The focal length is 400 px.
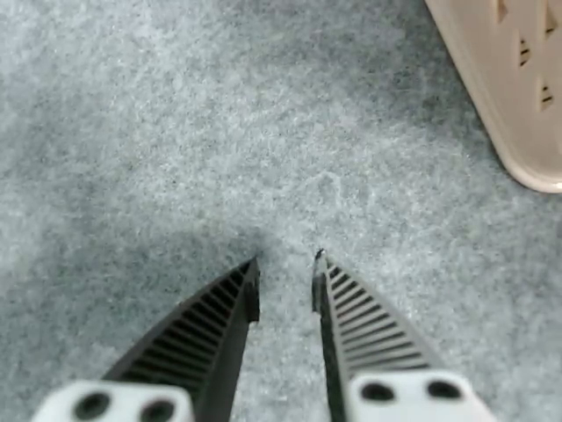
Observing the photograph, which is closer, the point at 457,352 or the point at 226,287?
the point at 226,287

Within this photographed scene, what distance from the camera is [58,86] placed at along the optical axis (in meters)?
0.18

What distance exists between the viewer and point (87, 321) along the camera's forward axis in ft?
0.53

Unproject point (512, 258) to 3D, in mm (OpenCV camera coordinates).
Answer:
(83, 17, 143)

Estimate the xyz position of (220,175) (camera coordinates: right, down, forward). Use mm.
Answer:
(-24, -14, 162)

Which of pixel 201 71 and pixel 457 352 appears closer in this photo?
pixel 457 352

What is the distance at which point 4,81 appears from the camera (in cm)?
18.2

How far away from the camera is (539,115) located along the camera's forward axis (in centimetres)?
12.9

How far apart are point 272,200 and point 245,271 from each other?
38 millimetres

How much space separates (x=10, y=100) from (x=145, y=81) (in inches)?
2.54

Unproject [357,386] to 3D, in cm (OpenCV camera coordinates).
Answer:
(1.5, 3.4, 7.6)

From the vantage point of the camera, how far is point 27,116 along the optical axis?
6.99 inches

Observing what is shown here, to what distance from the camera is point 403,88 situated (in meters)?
0.16

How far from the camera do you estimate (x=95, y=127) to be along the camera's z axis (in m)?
0.17

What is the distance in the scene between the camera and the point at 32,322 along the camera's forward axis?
0.538 ft

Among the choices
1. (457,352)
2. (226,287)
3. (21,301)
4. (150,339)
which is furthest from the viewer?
(21,301)

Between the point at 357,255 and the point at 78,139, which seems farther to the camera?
the point at 78,139

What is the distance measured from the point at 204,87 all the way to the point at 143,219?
0.199 ft

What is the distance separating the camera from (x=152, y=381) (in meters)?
0.08

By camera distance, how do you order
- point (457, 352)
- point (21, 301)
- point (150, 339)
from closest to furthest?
point (150, 339) < point (457, 352) < point (21, 301)

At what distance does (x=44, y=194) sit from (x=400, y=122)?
0.15m

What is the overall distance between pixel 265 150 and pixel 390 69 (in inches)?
2.32

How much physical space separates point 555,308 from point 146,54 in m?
0.19
